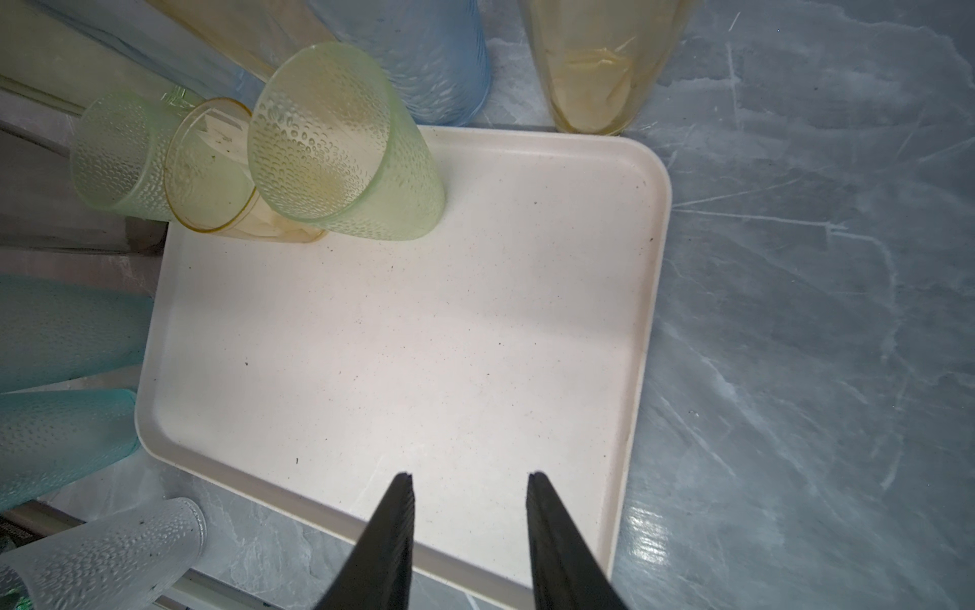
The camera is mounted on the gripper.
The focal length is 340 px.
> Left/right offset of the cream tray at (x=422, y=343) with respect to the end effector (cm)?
About 4 cm to the left, I think.
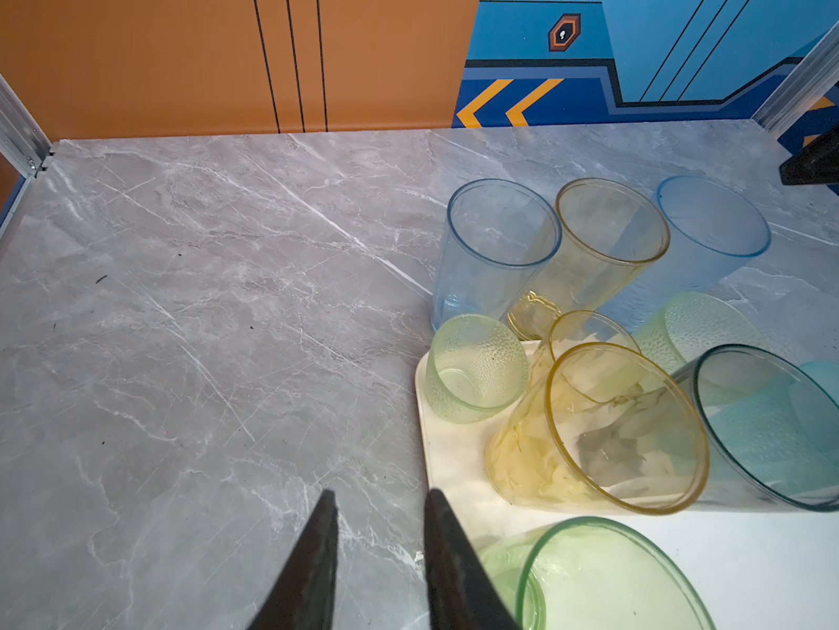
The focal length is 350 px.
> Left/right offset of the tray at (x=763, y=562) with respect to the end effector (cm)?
About 30 cm to the right, I think.
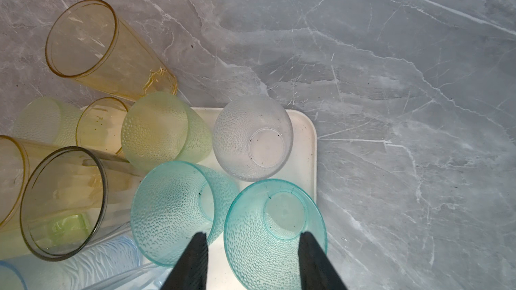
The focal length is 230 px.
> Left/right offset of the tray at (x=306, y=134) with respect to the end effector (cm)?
About 7 cm to the right, I think.
